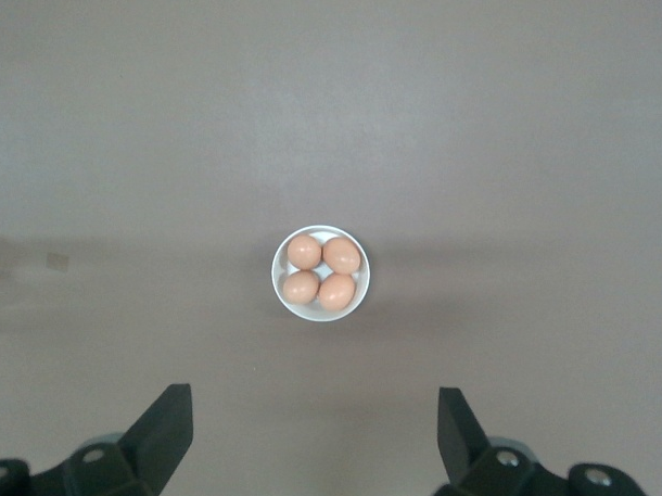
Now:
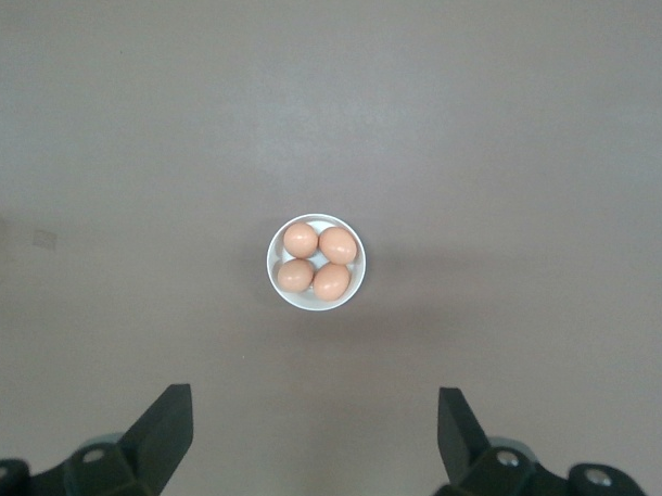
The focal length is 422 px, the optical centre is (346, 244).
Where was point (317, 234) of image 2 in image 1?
[320, 246]
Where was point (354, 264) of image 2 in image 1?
[358, 273]
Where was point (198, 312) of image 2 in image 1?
[207, 325]
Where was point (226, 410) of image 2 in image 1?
[239, 421]
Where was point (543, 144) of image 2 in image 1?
[543, 145]
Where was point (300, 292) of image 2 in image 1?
[306, 303]
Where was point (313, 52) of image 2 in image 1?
[308, 65]
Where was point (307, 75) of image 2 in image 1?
[303, 88]
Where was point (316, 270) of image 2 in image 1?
[321, 281]
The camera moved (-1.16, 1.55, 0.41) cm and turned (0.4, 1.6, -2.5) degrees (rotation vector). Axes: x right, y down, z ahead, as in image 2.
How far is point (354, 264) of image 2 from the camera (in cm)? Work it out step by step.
Match in image 1: (358, 273)
Lens distortion: small
Without the rotation = (358, 273) rotated by (-0.4, -1.6, 2.5) degrees = (345, 276)
Shift in y = 276 − 264 = 12 px
Pixels from centre = 276 − 244 = 32 px
Depth = (focal length × move down − pixels from centre × move ahead) ÷ shift = (422 × 1.55 − 32 × 0.41) ÷ 12 = (654.1 − 13.12) ÷ 12 = 640.98 ÷ 12 = 53.4 cm
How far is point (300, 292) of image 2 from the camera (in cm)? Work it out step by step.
Match in image 1: (306, 303)
Lens distortion: small
Without the rotation = (306, 303) rotated by (-0.4, -1.6, 2.5) degrees = (291, 304)
Shift in y = 304 − 292 = 12 px
Pixels from centre = 304 − 244 = 60 px
Depth = (focal length × move down − pixels from centre × move ahead) ÷ shift = (422 × 1.55 − 60 × 0.41) ÷ 12 = (654.1 − 24.6) ÷ 12 = 629.5 ÷ 12 = 52.5 cm
